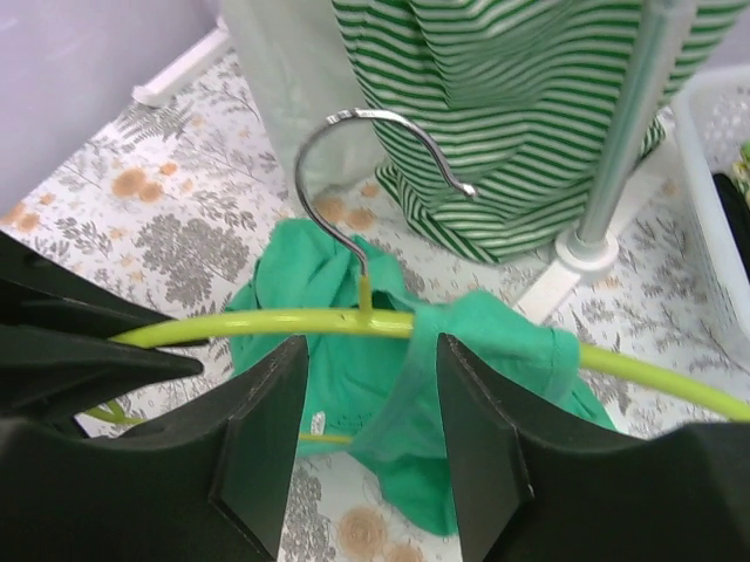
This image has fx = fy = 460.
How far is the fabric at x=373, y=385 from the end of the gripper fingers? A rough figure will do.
230 mm.
